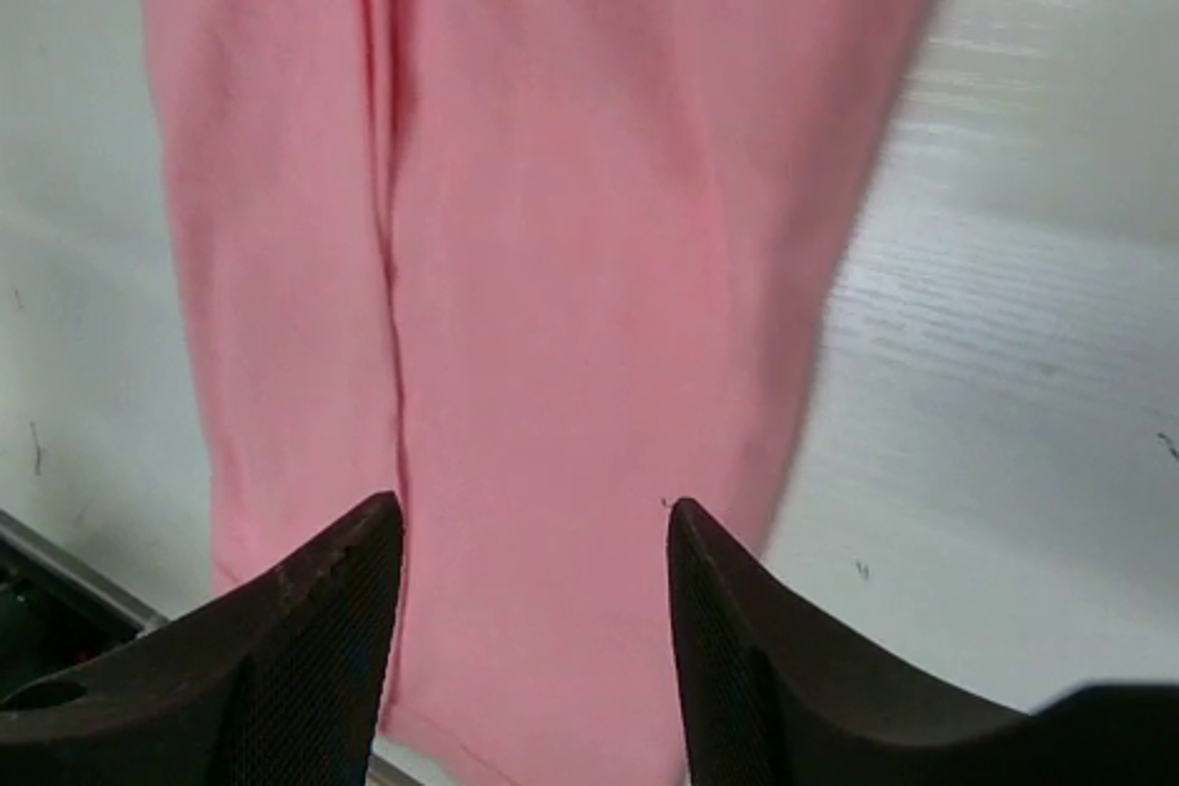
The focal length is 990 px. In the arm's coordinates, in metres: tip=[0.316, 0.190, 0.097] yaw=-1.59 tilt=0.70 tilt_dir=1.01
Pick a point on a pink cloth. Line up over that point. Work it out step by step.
Pink cloth: at (529, 76)
Where the gripper would land: (773, 319)
Error right in the image ~ -0.061 m
Error up in the image ~ 0.042 m
Image right, in the arm's axes = (cos(yaw), sin(yaw)) = (cos(-1.59), sin(-1.59)) = (-0.019, -1.000)
Image up, in the arm's axes = (-sin(yaw), cos(yaw)) = (1.000, -0.019)
Move = error right * image right + error up * image up = -0.061 * (-0.019, -1.000) + 0.042 * (1.000, -0.019) = (0.043, 0.060) m
Target = tip + move = (0.316, 0.190) + (0.043, 0.060) = (0.359, 0.250) m
Distance to move = sqrt(0.043**2 + 0.060**2) = 0.074 m
Lined up before the move (within 0.02 m)? 0.074 >= 0.02, so no
